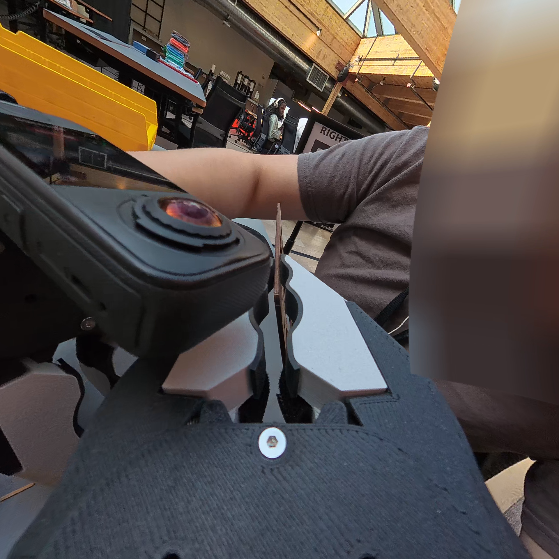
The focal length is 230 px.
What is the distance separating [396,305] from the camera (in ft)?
0.967

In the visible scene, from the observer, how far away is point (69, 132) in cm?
8.6

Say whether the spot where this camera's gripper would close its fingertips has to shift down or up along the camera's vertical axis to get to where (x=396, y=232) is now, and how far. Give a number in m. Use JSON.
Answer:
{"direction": "up", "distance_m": 0.046}

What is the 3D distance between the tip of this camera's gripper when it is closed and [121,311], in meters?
0.115

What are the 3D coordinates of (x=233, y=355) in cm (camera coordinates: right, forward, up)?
(-1.5, 7.4, -2.4)

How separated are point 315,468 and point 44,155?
0.333 ft

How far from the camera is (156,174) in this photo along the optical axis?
0.086 m

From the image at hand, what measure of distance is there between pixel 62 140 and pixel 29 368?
8.7 cm

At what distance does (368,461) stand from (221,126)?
2808 mm

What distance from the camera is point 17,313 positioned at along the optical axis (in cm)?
8.3

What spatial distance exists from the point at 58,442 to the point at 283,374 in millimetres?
191

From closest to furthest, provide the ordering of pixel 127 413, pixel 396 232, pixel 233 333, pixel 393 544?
pixel 393 544 → pixel 127 413 → pixel 233 333 → pixel 396 232

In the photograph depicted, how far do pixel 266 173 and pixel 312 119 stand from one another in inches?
20.79

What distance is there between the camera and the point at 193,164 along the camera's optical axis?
305 mm

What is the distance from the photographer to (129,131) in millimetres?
453

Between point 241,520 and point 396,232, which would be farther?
point 396,232

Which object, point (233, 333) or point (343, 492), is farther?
point (233, 333)

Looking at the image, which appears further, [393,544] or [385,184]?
[385,184]

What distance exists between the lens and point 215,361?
0.072m

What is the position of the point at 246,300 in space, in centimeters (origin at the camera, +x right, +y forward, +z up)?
(-0.9, 6.5, -0.6)

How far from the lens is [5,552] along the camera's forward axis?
0.369 ft

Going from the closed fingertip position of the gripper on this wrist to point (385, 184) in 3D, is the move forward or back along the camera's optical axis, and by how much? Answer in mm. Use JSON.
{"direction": "forward", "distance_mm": 170}

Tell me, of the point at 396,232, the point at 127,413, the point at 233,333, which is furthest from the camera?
the point at 396,232

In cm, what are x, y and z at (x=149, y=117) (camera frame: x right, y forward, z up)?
(-33.2, 60.1, 41.5)

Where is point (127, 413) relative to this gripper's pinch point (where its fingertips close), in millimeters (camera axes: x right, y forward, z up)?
(-38, -94, -48)

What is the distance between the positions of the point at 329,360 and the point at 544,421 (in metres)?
0.253

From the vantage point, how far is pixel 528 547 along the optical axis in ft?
0.646
